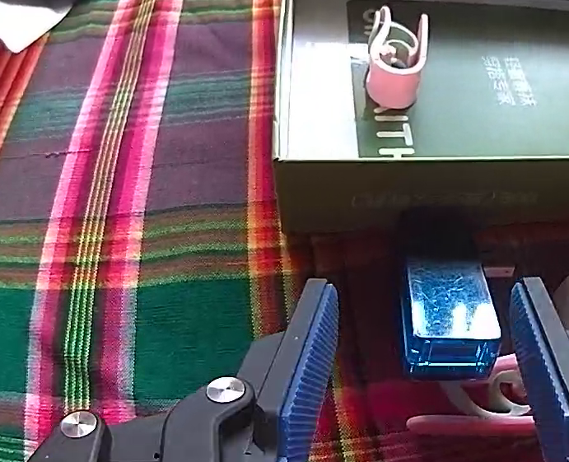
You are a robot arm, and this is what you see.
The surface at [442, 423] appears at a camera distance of 11.7 centimetres.
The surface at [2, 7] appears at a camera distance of 21.8 centimetres.
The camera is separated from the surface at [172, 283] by 15.8 centimetres.
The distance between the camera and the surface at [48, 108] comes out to 20.6 centimetres.
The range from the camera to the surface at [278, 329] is 14.8 centimetres.
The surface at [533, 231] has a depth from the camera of 15.6 centimetres.
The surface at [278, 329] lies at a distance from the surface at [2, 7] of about 21.5 centimetres.
